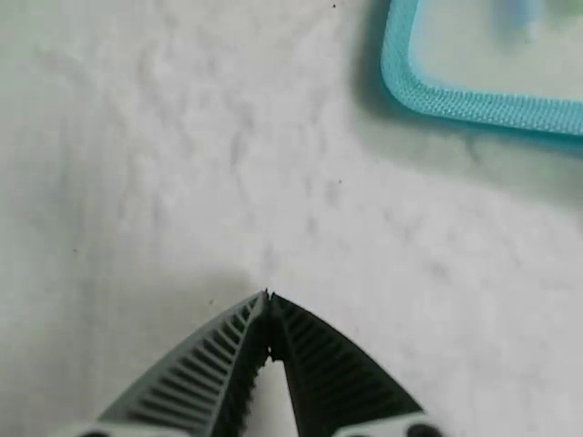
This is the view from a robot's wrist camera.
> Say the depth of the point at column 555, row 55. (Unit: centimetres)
14.4cm
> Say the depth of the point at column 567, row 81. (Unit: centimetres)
14.2cm
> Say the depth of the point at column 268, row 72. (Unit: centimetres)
15.3cm
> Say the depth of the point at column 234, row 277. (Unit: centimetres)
14.2cm
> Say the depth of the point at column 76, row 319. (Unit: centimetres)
14.5cm
